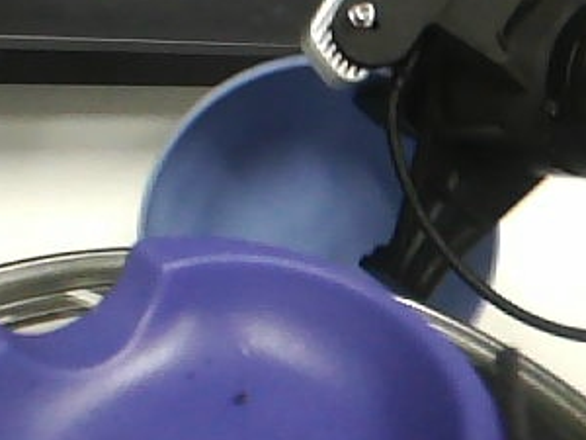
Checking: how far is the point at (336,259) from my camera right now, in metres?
Approximately 0.39m.
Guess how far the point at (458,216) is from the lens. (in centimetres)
I'd say 31cm.
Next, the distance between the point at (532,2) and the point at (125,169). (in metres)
About 0.32m, straight-line.
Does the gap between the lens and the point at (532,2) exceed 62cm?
No.
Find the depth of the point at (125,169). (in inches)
It's 22in away.
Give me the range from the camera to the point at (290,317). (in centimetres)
11cm or so.
